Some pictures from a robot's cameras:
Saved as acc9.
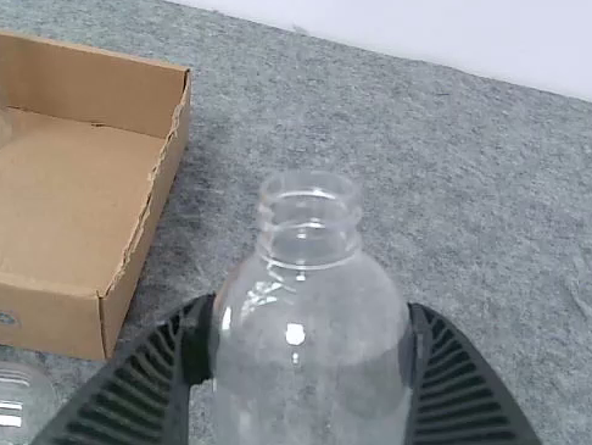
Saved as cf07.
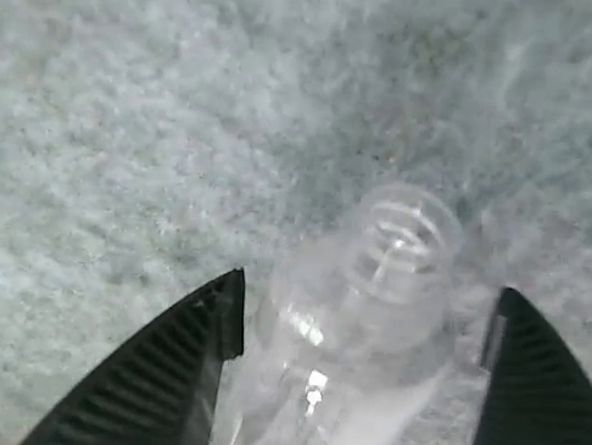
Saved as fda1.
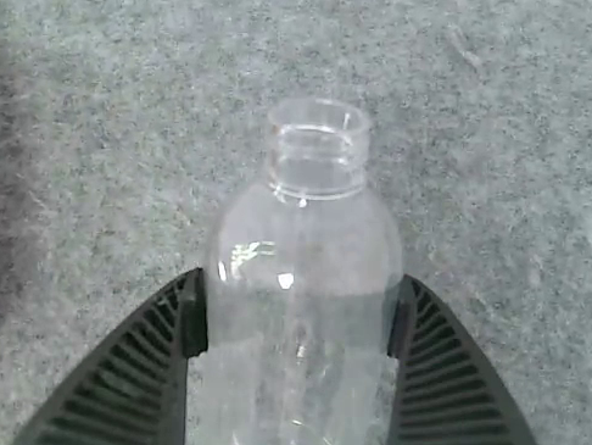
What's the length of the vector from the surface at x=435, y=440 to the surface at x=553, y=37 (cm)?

26

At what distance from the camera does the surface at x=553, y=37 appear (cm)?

29

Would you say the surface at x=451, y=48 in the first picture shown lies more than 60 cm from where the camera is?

No

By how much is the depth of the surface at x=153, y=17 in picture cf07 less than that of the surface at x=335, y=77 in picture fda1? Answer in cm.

17

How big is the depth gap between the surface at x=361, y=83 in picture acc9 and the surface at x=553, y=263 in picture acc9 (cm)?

7

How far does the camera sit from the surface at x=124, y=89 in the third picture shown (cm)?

28

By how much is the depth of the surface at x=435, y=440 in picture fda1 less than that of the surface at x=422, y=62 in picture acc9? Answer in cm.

31

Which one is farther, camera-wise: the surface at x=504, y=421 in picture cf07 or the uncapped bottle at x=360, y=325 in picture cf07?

uncapped bottle at x=360, y=325 in picture cf07

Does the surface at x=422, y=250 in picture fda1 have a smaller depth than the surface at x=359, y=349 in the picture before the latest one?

No

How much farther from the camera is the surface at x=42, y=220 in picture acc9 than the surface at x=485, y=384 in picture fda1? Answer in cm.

17

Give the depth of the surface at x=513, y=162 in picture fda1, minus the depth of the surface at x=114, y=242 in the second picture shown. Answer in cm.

11

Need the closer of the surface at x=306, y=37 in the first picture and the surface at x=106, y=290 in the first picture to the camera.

surface at x=106, y=290 in the first picture

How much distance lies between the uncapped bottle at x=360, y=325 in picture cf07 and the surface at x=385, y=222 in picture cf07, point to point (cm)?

3

